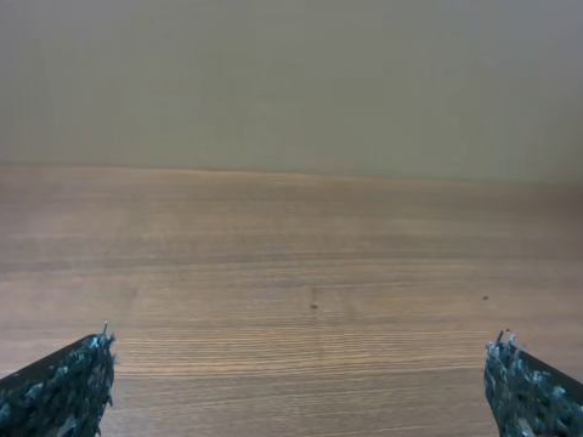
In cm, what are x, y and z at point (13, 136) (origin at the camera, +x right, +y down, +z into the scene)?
(-39.2, -11.6, 56.7)

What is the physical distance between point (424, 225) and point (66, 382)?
1.592 feet

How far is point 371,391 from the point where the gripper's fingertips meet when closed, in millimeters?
220

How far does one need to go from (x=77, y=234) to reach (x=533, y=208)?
2.034 ft

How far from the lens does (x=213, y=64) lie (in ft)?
1.777

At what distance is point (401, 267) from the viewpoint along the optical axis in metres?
0.425

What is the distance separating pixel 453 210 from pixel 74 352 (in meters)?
0.547

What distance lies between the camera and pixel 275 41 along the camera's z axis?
1.745 feet

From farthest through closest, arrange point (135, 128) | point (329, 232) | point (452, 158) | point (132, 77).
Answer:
point (452, 158) > point (135, 128) > point (132, 77) > point (329, 232)

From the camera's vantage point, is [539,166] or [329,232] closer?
[329,232]

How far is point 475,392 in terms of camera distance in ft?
0.956

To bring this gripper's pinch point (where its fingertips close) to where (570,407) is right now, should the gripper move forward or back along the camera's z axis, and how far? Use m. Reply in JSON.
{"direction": "back", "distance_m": 0.030}

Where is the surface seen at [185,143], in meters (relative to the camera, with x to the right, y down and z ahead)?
(-0.158, -0.112, 0.595)

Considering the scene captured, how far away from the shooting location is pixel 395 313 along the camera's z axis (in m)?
0.361

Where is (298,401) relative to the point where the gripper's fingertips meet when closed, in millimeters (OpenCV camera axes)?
(2, 94, 181)

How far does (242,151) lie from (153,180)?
13.7 centimetres

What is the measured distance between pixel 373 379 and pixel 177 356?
0.150 m

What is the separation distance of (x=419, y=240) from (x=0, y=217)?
1.582 ft

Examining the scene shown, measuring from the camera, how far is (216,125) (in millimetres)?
584

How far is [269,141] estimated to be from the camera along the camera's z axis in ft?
1.983

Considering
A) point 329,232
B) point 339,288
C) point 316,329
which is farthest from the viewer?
point 329,232

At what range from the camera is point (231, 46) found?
532 millimetres

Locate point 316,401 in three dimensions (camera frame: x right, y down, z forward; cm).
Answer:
(1.8, 12.9, 27.7)

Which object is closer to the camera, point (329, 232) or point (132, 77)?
point (329, 232)

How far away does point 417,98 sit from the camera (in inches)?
23.17

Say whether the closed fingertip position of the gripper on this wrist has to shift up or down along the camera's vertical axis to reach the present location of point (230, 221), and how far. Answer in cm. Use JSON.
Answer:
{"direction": "up", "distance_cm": 3.0}

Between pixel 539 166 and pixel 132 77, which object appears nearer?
pixel 132 77
